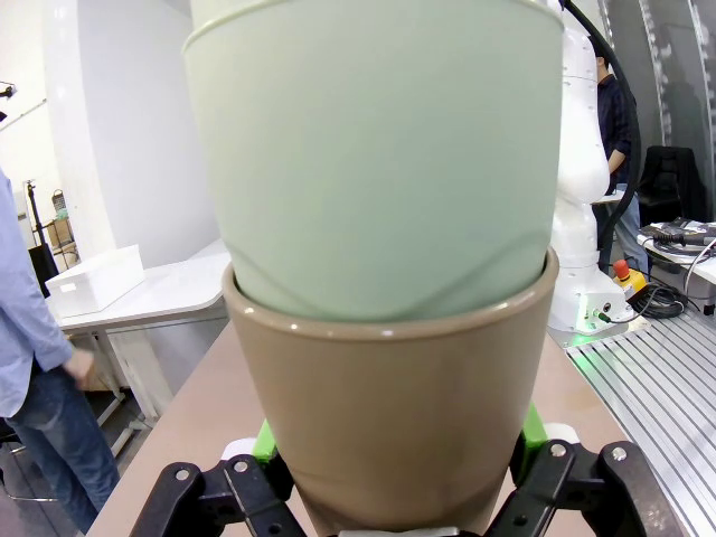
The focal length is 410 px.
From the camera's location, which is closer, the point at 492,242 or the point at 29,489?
the point at 492,242

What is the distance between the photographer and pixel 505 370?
2.88 inches

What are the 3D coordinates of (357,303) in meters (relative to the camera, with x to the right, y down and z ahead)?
(0.001, 0.004, 0.067)

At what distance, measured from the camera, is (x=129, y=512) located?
360mm

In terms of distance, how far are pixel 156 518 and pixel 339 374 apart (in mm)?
56

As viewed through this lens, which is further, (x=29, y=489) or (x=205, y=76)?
(x=29, y=489)

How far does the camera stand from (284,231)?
66 mm

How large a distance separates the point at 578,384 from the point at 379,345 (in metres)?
0.510

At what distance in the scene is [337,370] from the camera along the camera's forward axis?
70mm

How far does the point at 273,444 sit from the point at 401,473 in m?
0.042

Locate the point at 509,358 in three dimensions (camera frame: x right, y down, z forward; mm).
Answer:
(31, 16, 73)

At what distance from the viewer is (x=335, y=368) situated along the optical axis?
70 millimetres

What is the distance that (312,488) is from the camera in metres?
0.092

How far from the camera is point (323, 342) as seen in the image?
0.068 meters

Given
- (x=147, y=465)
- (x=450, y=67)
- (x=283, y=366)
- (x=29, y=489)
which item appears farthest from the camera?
(x=29, y=489)

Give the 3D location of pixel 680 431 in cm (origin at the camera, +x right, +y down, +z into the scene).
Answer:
(52.6, 24.4, 45.5)

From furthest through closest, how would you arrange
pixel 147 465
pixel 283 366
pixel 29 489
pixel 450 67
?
1. pixel 29 489
2. pixel 147 465
3. pixel 283 366
4. pixel 450 67

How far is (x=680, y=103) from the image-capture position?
6.792 ft

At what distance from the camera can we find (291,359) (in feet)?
0.241

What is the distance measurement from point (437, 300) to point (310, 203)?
0.086ft

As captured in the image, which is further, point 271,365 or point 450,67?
point 271,365

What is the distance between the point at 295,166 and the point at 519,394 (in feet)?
0.216
